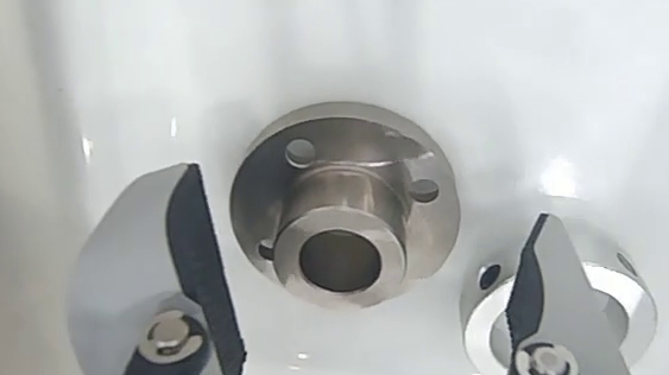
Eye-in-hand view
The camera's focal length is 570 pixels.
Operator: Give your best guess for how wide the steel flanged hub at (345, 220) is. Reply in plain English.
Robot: Width-wise, the steel flanged hub at (345, 220) comes in at 0.053 m.
